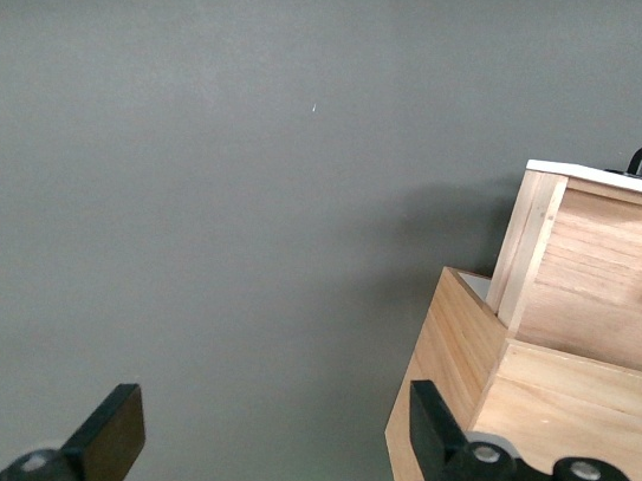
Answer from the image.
Find the depth of the open drawer located at (600, 270). Measure in mm. 460 mm
How long would a straight line from the point at (96, 136) to the open drawer located at (600, 270) be (mm)? 576 mm
Depth to the point at (25, 77), please. Measure in mm. 526 mm
